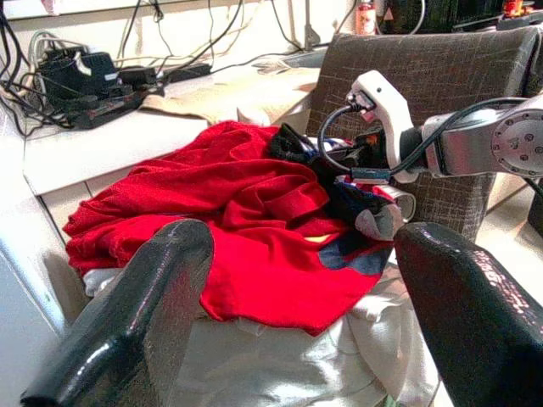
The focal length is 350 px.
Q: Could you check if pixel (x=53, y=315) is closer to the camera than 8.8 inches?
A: No.
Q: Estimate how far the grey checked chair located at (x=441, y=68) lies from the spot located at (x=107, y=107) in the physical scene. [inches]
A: 23.7 inches.
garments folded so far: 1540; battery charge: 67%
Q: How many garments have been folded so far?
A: So far, 1540 garments have been folded.
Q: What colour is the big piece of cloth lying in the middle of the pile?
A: Red
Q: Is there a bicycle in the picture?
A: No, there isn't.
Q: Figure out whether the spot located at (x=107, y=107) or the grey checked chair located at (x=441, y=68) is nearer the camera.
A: The grey checked chair.
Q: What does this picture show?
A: A pile of clothes, mostly red, lies between two dark gripper fingers, with another robot arm reaching in from the right and a tangle of black cables and adapters behind.
